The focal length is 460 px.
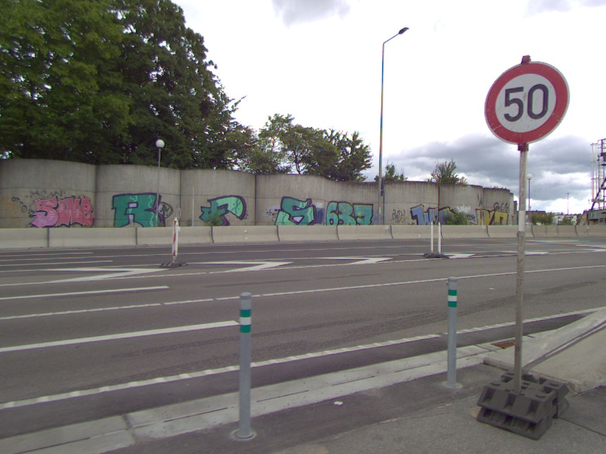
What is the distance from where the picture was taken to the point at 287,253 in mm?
16206

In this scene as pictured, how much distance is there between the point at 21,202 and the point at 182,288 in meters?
19.7

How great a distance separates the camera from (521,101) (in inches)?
134

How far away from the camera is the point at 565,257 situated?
1594 centimetres

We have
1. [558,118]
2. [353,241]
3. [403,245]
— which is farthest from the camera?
[353,241]

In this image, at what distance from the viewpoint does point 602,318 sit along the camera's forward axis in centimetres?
530

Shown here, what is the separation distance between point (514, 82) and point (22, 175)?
1037 inches

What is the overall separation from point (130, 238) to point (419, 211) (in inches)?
799

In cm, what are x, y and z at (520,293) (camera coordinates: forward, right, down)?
(901, 426, 125)

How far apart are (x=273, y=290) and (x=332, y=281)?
1.79 metres

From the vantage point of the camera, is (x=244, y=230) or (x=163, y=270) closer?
(x=163, y=270)

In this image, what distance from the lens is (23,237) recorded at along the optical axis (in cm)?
1852

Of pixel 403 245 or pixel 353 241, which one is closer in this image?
pixel 403 245

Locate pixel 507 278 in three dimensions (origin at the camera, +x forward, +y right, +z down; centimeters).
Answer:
(1095, 487, 118)

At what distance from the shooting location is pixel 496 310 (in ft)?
24.0

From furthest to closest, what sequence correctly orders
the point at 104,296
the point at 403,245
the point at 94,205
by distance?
1. the point at 94,205
2. the point at 403,245
3. the point at 104,296

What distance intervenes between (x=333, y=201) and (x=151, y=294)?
25.8 metres

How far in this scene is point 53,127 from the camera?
22277 millimetres

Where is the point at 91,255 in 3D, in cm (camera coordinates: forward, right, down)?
(1516, -702, 91)

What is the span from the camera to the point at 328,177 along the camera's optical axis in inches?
1294

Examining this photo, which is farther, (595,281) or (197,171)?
(197,171)

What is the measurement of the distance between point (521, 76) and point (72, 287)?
8495 mm

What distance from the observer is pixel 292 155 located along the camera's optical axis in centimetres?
3374
